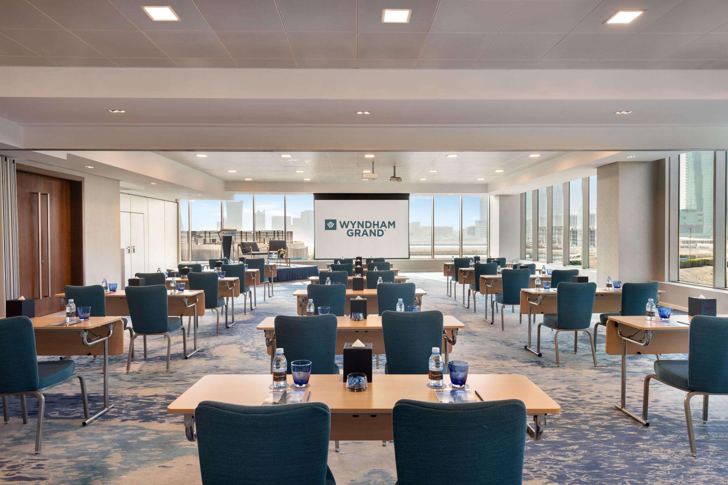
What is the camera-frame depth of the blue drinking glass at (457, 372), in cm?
227.0
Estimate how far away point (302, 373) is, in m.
2.287
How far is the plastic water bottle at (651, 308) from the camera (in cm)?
426.2
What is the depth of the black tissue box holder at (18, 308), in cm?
388.1
